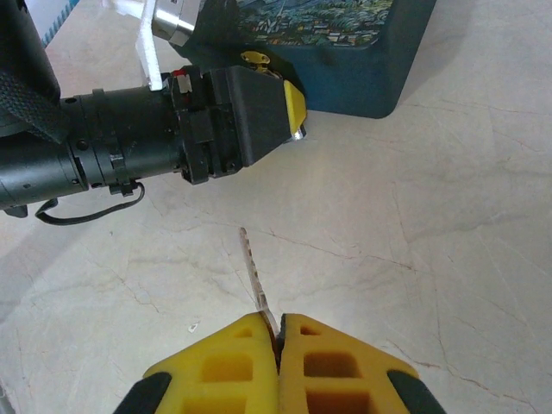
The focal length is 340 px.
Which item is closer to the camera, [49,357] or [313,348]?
[313,348]

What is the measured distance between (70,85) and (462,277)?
1.684 ft

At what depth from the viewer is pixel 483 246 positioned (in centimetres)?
19.3

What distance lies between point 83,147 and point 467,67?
252 mm

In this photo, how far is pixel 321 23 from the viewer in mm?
201

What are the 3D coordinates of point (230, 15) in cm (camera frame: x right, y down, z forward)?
(-2.9, -13.8, 24.0)

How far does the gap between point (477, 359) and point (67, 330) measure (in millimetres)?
325

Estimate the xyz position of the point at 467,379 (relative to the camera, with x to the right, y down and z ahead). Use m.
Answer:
(0.103, 0.090, 0.176)

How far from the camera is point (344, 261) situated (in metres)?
0.224

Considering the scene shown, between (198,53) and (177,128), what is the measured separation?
88 mm

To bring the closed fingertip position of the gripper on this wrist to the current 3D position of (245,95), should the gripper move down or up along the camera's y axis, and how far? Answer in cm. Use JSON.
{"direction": "up", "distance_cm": 10.1}

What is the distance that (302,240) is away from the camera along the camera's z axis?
0.241 m

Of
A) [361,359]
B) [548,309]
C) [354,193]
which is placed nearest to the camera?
[361,359]

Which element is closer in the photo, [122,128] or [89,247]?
[122,128]

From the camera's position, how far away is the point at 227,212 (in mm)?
277

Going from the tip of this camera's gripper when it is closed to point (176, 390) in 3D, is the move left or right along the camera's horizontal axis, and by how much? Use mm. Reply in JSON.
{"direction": "left", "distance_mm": 18}

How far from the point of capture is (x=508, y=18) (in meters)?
0.233

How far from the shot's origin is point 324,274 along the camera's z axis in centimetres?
22.7

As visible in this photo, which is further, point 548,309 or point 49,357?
point 49,357

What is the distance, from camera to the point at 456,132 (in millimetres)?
222

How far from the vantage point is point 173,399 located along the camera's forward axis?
0.181 feet

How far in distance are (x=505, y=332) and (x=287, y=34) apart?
20.9 centimetres

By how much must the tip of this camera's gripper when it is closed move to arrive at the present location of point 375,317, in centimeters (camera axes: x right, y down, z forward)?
(6.1, 3.1, 11.2)

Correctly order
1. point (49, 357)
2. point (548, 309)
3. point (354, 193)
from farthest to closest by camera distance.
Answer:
point (49, 357) → point (354, 193) → point (548, 309)

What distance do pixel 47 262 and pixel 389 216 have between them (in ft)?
1.129

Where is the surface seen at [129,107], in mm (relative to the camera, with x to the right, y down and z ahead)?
(-80, -57, 190)

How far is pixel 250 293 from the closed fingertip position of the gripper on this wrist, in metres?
0.155
